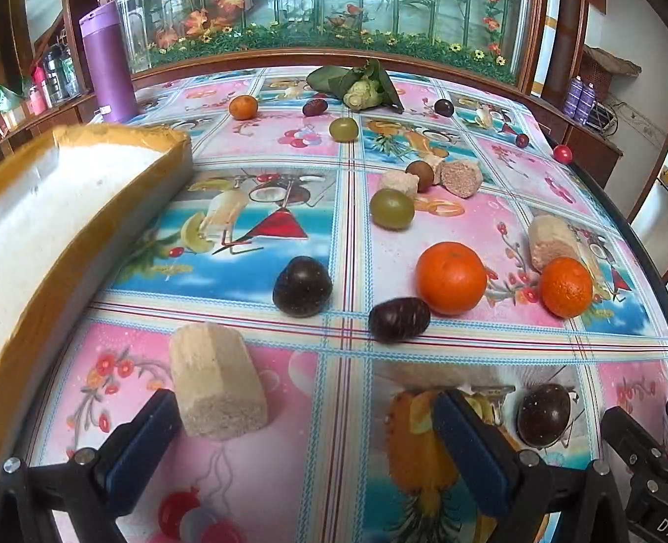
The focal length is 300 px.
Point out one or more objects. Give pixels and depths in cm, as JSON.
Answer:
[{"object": "beige block", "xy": [218, 381], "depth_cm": 8.0}, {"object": "leafy vegetable", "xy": [363, 88], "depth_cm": 31.3}, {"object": "table", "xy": [262, 483], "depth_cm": 8.5}]

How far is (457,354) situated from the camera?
12.6 cm

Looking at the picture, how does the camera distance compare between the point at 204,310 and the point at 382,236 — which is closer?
the point at 204,310

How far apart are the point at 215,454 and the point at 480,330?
13.0 cm

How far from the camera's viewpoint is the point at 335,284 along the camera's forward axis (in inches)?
5.83

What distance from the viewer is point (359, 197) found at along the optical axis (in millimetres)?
199

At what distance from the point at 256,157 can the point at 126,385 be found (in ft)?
0.643

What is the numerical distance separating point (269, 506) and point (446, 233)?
174 millimetres

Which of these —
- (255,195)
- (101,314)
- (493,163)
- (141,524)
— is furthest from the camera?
(493,163)

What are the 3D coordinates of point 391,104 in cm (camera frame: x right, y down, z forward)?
(7.8, -22.0, 35.0)

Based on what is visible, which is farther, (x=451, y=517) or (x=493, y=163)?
(x=493, y=163)

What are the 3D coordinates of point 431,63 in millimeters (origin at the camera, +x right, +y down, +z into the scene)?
(402, -837, 958)

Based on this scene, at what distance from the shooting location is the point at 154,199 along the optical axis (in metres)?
0.156

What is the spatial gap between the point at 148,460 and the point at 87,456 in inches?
0.83

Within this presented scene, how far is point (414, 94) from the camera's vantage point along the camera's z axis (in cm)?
39.1

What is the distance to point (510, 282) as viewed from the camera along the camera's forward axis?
0.525 feet

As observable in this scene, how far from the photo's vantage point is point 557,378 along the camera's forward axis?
0.119 metres

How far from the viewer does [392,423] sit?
0.341 feet
